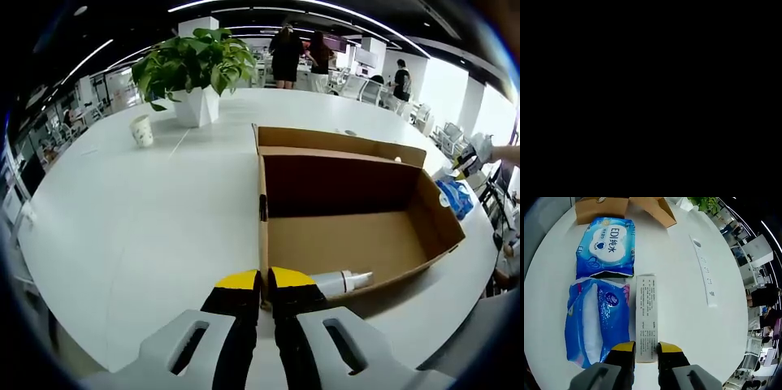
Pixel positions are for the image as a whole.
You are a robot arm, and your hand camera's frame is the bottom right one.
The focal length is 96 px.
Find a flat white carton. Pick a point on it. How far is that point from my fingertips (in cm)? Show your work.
Where the fingertips would meet: at (654, 336), depth ≈ 12.8 cm
Flat white carton: at (646, 310), depth ≈ 11.6 cm
Ahead = object depth − fingertip depth = 11.6 − 12.8 = -1.2 cm
Right of the fingertips ≈ -1.1 cm
Down from the fingertips ≈ -4.0 cm
Total distance = √(ahead² + right² + down²) = √((-1.2)² + (-1.1)² + (-4.0)²) = 4.3 cm
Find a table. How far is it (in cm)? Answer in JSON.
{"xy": [679, 294], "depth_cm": 21.4}
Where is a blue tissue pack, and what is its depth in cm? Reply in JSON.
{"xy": [595, 319], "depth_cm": 10.0}
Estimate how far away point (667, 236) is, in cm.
25.3
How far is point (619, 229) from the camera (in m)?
0.166
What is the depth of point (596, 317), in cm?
10.1
